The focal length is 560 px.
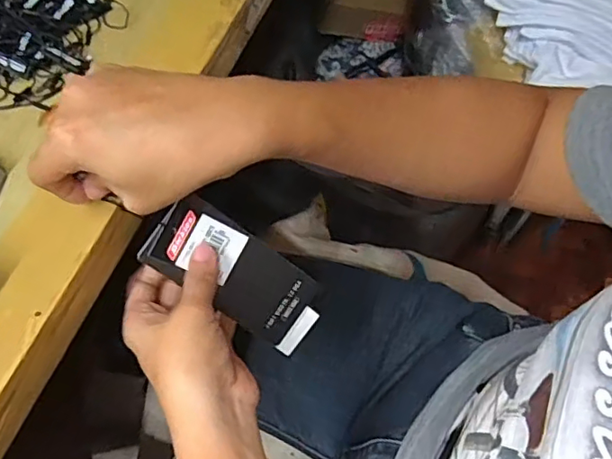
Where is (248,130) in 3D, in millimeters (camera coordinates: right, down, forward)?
(-25, -44, 249)

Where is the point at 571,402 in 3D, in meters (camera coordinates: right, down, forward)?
(0.109, 0.071, 0.231)

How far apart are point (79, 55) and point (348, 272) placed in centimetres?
28.6

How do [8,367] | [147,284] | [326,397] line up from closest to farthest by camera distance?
[8,367] → [147,284] → [326,397]

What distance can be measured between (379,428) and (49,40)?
0.344 meters

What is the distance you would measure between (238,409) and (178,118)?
0.146 m

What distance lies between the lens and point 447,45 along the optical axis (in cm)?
82.2

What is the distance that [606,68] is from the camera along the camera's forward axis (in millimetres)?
701

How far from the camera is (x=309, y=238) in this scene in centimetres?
63.9

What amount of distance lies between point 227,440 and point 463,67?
0.671 m

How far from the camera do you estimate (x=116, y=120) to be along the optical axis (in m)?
0.242

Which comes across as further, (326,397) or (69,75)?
(326,397)

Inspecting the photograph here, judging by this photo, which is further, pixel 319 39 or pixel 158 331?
pixel 319 39

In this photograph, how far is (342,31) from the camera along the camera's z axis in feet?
3.138

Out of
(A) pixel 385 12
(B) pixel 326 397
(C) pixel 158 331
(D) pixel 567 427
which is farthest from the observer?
(A) pixel 385 12

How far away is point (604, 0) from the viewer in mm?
677

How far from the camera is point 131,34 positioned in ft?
1.257

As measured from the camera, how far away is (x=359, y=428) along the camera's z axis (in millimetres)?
411

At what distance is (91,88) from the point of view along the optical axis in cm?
24.7

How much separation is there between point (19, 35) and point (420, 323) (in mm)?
360

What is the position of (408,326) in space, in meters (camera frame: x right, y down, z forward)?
(0.083, 0.079, 0.460)

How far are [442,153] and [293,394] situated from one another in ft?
0.828

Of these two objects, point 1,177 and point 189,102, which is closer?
point 189,102
